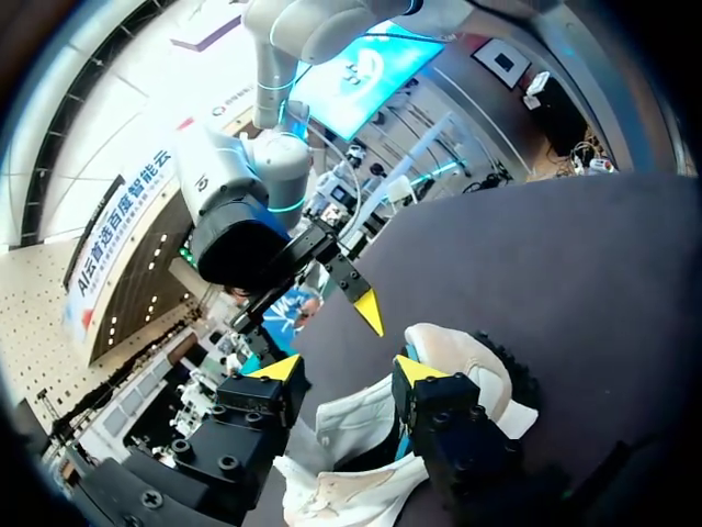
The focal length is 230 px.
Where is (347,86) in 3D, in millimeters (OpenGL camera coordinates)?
(-10, 1140, -1118)

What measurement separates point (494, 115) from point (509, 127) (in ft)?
0.55

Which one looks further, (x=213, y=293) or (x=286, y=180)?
(x=213, y=293)

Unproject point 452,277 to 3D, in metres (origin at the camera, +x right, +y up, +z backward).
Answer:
(0.164, -0.013, -0.341)

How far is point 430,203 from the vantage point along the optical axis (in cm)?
65.6

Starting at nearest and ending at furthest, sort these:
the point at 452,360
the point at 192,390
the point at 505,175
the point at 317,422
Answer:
the point at 452,360, the point at 317,422, the point at 505,175, the point at 192,390

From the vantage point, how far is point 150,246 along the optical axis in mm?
5193

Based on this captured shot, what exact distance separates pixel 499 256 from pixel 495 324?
0.350ft

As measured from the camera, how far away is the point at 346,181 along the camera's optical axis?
2.96m

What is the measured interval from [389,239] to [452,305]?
0.51 m

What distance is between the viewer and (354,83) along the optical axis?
3.628ft

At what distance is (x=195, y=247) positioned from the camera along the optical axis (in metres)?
0.14

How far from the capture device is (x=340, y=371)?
0.44 meters

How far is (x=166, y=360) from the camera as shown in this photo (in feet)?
16.06

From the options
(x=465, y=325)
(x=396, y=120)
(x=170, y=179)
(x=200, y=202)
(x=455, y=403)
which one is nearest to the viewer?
(x=455, y=403)

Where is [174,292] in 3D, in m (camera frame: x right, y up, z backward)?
(-5.938, -0.802, -6.286)

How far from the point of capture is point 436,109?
8.048ft

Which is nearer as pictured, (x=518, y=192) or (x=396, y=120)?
(x=518, y=192)

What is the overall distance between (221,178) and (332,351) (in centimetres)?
46.1

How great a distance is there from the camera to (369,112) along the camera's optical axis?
1.18 m

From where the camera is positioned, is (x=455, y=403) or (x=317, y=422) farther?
(x=317, y=422)

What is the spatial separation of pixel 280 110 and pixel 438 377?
626 millimetres

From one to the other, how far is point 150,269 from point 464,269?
27.848 feet
